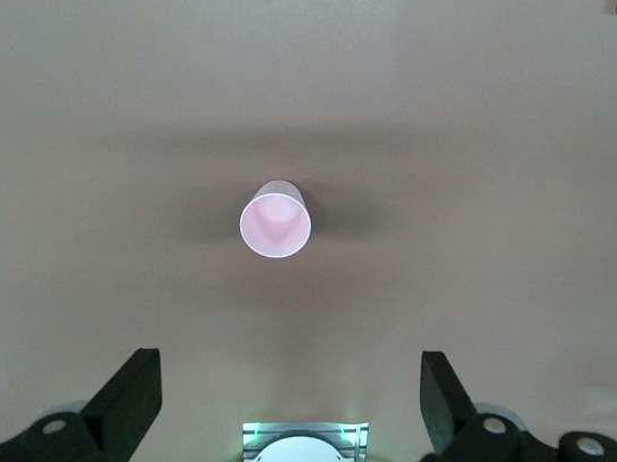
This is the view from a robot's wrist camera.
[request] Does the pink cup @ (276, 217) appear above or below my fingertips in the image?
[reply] above
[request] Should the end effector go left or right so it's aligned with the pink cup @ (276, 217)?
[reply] left
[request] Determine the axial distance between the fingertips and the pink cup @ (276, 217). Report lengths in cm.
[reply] 38.8 centimeters
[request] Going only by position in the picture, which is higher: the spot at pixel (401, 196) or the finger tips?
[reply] the spot at pixel (401, 196)
